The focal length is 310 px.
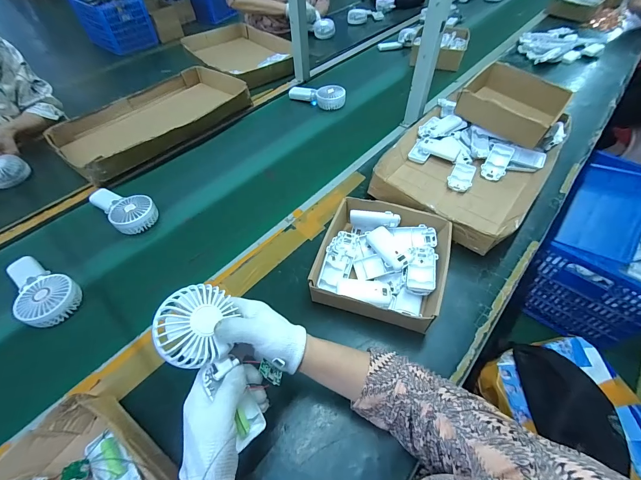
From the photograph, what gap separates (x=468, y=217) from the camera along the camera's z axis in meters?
0.647

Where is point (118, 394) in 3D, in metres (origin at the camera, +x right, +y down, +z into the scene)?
(-0.299, 0.228, 0.453)

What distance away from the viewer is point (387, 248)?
57.9 cm

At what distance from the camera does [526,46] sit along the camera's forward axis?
44.27 inches

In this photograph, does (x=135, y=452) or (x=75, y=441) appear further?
(x=75, y=441)

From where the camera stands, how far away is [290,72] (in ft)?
3.429

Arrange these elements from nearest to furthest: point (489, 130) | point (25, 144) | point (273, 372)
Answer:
1. point (273, 372)
2. point (489, 130)
3. point (25, 144)

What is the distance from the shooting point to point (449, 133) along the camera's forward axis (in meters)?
0.764

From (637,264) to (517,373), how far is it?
774 millimetres

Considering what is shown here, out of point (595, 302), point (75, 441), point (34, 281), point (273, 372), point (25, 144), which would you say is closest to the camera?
point (273, 372)

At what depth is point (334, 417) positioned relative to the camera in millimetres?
435

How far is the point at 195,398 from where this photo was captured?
325 mm

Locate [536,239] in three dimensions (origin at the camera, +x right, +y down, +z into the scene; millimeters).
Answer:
(430, 0, 610)

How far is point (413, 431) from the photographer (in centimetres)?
36.9

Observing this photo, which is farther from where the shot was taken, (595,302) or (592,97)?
(595,302)

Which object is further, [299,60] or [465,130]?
[299,60]

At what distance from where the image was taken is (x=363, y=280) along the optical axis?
549mm

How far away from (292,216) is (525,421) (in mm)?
646

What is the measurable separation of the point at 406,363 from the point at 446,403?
6.2cm

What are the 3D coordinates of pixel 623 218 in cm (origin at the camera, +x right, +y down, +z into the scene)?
(109.5, -7.7, 110.6)

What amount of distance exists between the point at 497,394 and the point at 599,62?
1.171 m

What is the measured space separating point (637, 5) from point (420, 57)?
1.145m

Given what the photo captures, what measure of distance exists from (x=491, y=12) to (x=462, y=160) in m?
1.050
